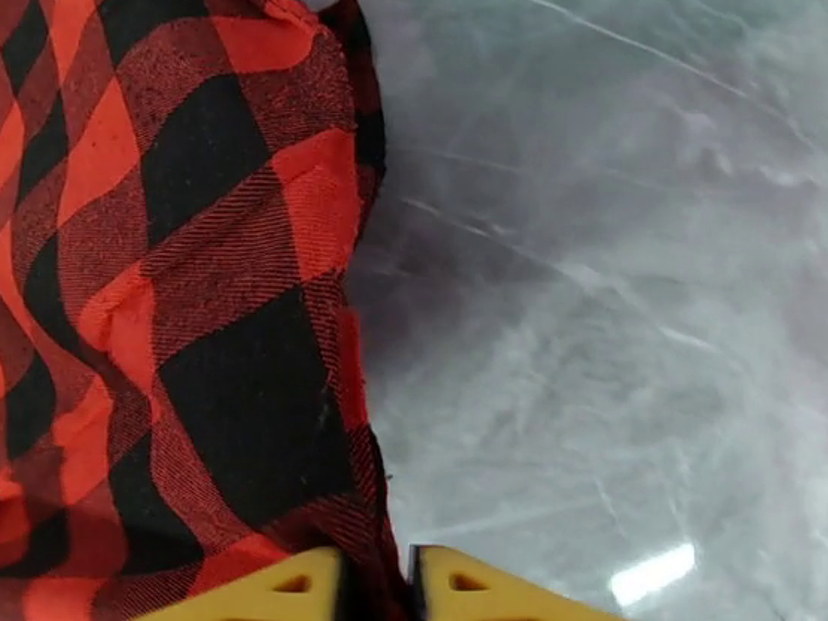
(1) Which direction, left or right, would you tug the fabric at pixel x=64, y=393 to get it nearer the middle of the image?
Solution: right
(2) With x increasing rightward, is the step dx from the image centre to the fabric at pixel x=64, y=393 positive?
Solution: no
